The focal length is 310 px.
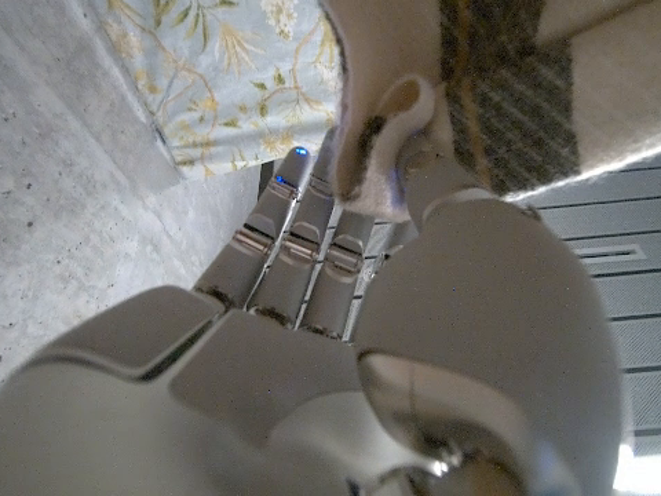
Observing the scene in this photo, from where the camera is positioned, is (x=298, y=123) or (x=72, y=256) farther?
(x=298, y=123)

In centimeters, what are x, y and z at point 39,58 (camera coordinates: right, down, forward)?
(-49.0, -29.5, 54.9)

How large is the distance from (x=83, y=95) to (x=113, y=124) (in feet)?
0.26

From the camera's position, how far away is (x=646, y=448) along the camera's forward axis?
1.01 m

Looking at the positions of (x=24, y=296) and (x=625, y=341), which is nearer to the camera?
(x=24, y=296)

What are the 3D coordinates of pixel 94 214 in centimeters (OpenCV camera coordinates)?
(-46.8, -6.1, 63.1)

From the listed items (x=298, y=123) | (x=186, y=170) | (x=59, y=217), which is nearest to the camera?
(x=59, y=217)

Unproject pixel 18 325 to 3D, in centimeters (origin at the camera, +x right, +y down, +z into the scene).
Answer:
(-46.4, 10.8, 47.4)

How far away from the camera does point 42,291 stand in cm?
51.3

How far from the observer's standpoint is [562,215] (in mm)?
1596

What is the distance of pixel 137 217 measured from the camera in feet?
2.49

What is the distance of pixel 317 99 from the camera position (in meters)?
0.77

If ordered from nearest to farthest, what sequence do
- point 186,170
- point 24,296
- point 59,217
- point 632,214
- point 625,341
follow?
point 24,296
point 59,217
point 186,170
point 625,341
point 632,214

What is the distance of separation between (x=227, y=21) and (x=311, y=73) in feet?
0.62

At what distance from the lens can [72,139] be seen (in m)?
0.60

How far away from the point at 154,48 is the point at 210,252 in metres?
0.61

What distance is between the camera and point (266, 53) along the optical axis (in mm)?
688

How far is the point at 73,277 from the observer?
571mm

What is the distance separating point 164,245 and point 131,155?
0.736 feet

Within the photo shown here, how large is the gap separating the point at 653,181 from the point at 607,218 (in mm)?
398

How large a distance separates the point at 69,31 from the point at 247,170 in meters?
1.01

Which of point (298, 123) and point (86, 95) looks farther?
point (298, 123)

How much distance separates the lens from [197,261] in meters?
1.04
